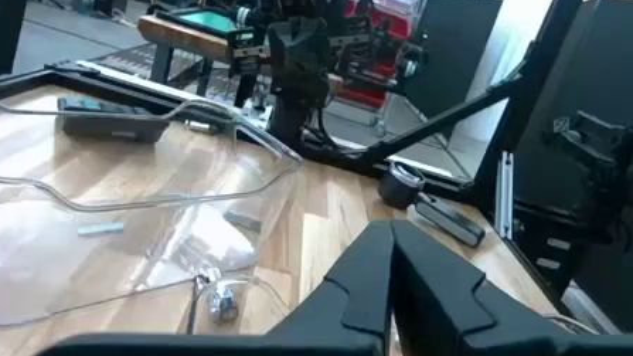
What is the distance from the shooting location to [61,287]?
1.155ft

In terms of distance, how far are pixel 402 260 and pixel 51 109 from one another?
674 mm

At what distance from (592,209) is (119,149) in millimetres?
806

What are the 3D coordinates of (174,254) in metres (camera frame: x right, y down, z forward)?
(-0.126, 0.069, 0.426)

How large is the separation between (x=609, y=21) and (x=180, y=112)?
8.571 feet

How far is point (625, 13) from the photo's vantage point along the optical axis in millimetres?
2316

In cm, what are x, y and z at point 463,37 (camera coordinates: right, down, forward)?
(134.3, -127.6, 403.8)

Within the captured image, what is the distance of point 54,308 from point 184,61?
1.894 m

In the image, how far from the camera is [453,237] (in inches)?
25.37

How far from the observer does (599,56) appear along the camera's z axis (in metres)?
2.434

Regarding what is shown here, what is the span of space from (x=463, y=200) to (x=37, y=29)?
525.1 cm

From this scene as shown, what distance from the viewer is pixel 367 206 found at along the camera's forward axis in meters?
0.665

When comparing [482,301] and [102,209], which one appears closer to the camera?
[482,301]

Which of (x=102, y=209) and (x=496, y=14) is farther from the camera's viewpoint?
(x=496, y=14)

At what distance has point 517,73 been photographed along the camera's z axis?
716 mm

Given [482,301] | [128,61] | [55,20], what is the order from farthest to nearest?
[55,20] → [128,61] → [482,301]

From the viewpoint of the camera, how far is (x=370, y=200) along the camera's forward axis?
2.251 feet

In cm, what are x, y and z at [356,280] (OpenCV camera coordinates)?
(0.6, 1.6, 7.3)

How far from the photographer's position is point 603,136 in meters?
0.811

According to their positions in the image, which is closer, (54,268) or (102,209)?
(54,268)

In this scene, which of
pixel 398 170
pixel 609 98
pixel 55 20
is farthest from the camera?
pixel 55 20

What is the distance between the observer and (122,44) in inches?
205.24

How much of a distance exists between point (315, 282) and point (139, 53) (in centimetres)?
534.0
